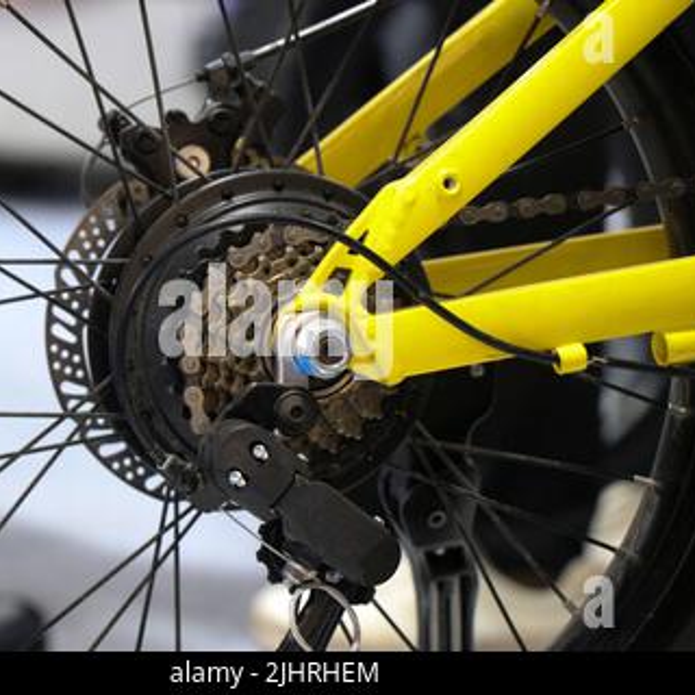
- How far is the electric hub motor from where the picture was taken? Report lengths in inches.
- 37.0 inches
- What distance separates the electric hub motor at (207, 381) from the point at (483, 320)? Report lengths in inches.
- 5.1 inches
- The point at (177, 133) to the point at (244, 361), how far? Report lengths in inches.
- 5.3 inches
